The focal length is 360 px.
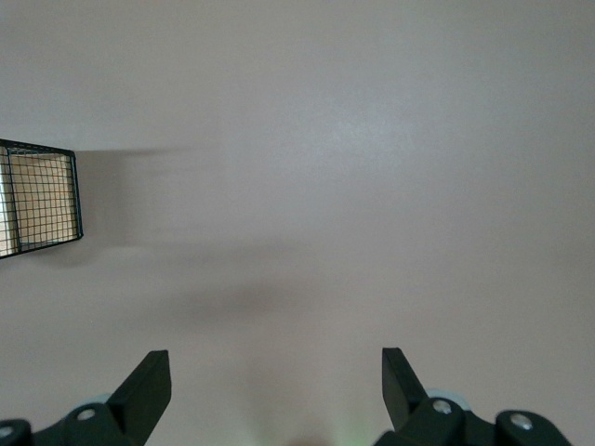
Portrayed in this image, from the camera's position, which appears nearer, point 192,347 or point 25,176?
point 25,176

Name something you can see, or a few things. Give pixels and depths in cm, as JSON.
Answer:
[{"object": "basket", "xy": [38, 200], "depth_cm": 55.1}]

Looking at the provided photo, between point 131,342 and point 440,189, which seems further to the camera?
point 131,342

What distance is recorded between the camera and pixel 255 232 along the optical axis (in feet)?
2.11

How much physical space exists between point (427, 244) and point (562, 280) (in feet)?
0.85

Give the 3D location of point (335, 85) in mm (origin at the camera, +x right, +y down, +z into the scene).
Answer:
(60, -236, 611)

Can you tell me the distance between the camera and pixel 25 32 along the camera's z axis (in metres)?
0.61

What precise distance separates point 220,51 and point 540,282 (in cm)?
69.8

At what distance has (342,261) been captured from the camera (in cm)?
64.8

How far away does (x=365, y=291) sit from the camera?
0.65 metres

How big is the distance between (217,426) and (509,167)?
0.72 metres

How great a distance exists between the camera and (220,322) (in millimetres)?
666

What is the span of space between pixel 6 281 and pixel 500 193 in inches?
35.84

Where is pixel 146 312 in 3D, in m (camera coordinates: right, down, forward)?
(-0.284, 0.164, 0.664)

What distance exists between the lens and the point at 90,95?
0.62 m

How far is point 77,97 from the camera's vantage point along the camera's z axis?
618 millimetres

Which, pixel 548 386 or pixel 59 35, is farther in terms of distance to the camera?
pixel 548 386

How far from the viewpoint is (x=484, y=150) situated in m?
0.62
